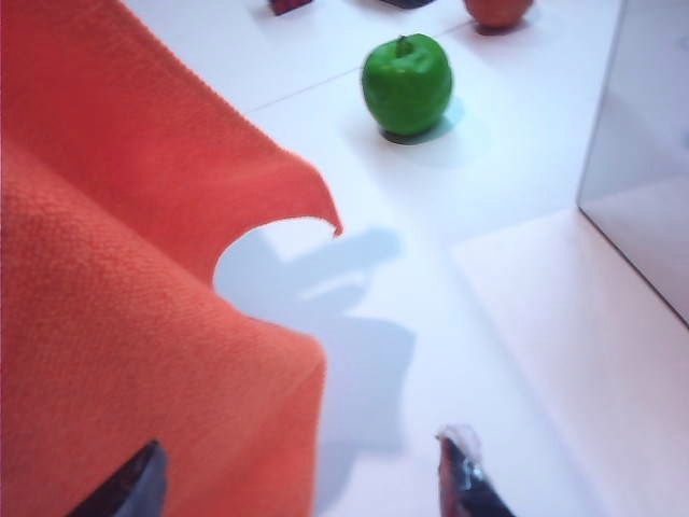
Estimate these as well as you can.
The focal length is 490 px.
Is the surface at (x=299, y=323) out past 49 centimetres from the camera? Reply YES or NO.
NO
what depth is the surface at (x=297, y=228) at
No need to be exact.
About 41 centimetres.
Report the depth value at the surface at (x=668, y=46). No need to be exact.
Somewhere near 22 centimetres.
Which is at less depth: the surface at (x=399, y=313) or the surface at (x=505, y=59)?
That would be the surface at (x=399, y=313).
Is it the surface at (x=522, y=151) or the surface at (x=492, y=393) that's closer to the camera?
The surface at (x=492, y=393), by the look of it.
